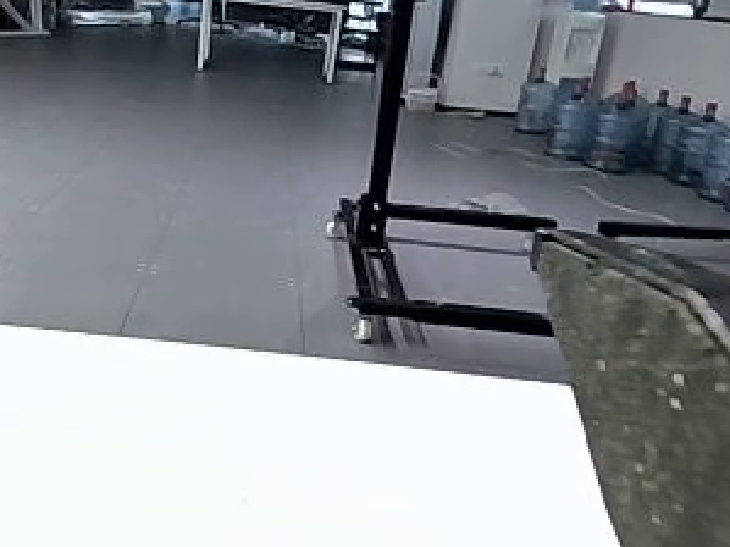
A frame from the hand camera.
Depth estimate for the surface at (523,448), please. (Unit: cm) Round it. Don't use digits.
thirty-nine centimetres
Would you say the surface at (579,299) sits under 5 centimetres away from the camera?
no
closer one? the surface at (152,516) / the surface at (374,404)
the surface at (152,516)
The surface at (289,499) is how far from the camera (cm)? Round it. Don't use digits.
thirty-two centimetres
